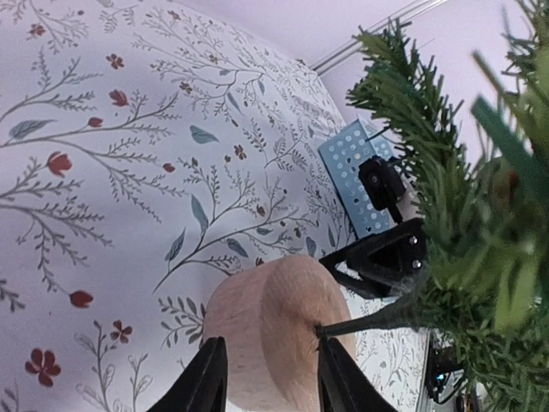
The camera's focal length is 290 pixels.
<question>From this vantage point, how far off is the thin trunk @ [369, 318], in centimetres?</question>
<answer>15.0 cm</answer>
<question>Guess how far the spot at [102, 360] is from the lens. (Unit: centimetres)</question>
<answer>11.1 cm</answer>
<question>depth from camera for the spot at [250, 275]
(Unit: centimetres)</question>
<answer>17.0 cm</answer>
<question>Next: the spot at [166, 184] or the spot at [45, 318], which is closer to the camera?</question>
<answer>the spot at [45, 318]</answer>
<question>Of the spot at [170, 195] and the spot at [45, 128], which lies nearer to the camera?</question>
<answer>the spot at [45, 128]</answer>
<question>i need the depth for the spot at [129, 343]
(Unit: centimetres)</question>
<answer>12.6 cm</answer>
<question>Work out how far the thin trunk @ [369, 318] is from the spot at [250, 275]. (Unit: centimetres)</question>
<answer>7.4 cm</answer>
